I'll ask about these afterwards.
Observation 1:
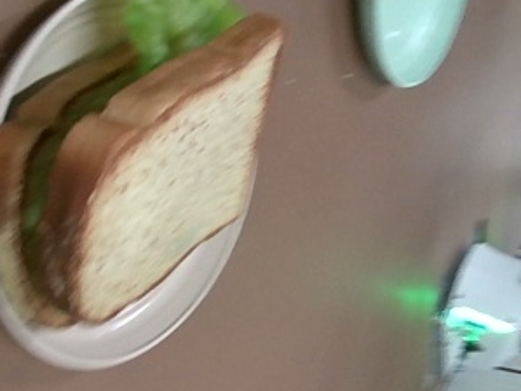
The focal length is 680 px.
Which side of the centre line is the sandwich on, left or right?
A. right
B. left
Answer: B. left
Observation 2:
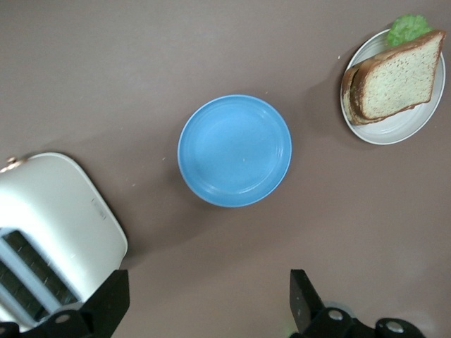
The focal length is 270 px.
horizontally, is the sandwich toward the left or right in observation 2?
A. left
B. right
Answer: B. right
